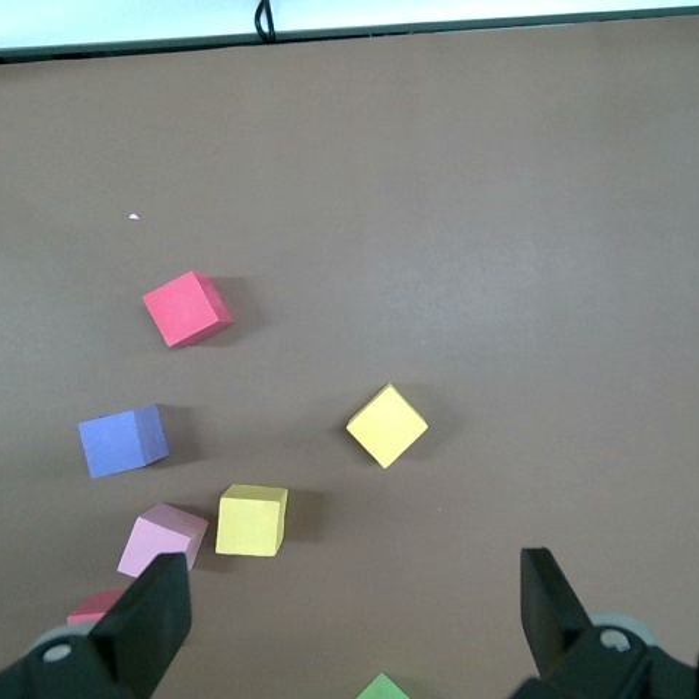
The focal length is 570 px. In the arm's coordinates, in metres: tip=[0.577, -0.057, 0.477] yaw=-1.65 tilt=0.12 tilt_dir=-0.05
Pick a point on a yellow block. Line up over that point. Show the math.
Yellow block: pixel (385, 425)
Spot straight below the gripper: (381, 410)
Offset right in the image ≈ 0.003 m
Offset up in the image ≈ -0.016 m
Image right, in the arm's axes = (cos(yaw), sin(yaw)) = (cos(-1.65), sin(-1.65)) = (-0.079, -0.997)
Image up, in the arm's axes = (-sin(yaw), cos(yaw)) = (0.997, -0.079)
Move = offset right × image right + offset up × image up = 0.003 × (-0.079, -0.997) + (-0.016) × (0.997, -0.079) = (-0.016, -0.002) m
New position = tip + move = (0.577, -0.057) + (-0.016, -0.002) = (0.561, -0.059) m
Distance to move = √((-0.016)² + (-0.002)²) = 0.016 m
Lined up to begin with (within 0.02 m)? 0.016 < 0.02, so yes
